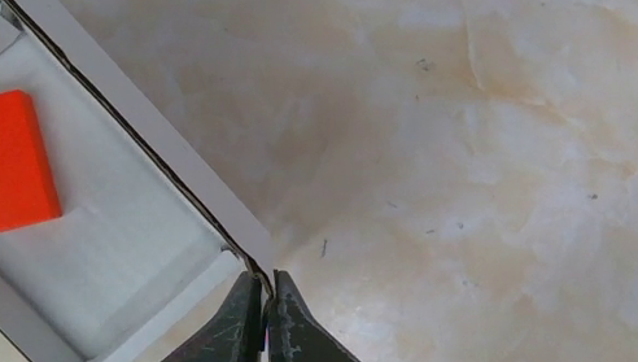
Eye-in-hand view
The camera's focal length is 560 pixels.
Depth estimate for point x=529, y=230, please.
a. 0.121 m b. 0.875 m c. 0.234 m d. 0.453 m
c
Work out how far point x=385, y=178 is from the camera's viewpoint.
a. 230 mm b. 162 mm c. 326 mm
a
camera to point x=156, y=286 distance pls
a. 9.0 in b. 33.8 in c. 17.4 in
a
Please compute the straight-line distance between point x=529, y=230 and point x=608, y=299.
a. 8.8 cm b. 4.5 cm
b
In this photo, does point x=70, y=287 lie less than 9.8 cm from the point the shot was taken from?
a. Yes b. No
b
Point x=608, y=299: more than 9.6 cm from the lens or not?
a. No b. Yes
b
